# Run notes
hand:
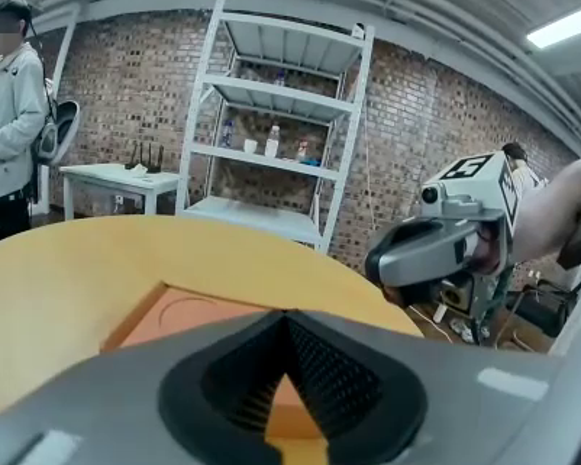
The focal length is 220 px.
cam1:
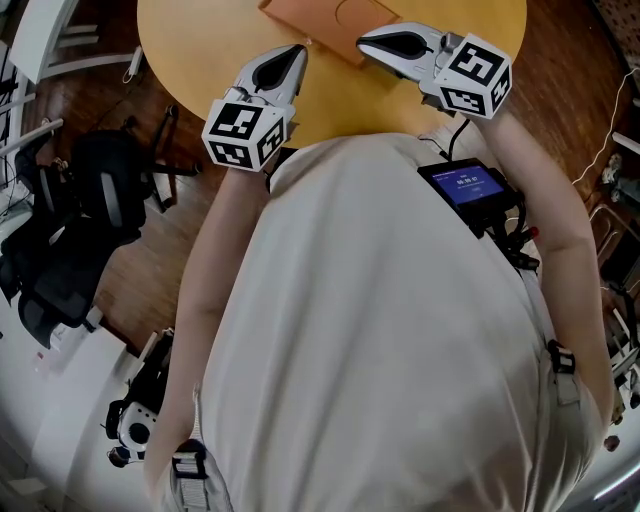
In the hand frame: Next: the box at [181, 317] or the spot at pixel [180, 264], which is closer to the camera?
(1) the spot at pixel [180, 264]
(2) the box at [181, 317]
2
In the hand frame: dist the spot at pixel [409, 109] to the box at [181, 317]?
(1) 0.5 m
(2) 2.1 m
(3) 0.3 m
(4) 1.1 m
2
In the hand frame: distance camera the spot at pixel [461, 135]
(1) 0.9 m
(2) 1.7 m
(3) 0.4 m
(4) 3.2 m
2
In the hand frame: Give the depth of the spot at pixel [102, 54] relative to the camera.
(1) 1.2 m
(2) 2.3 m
1
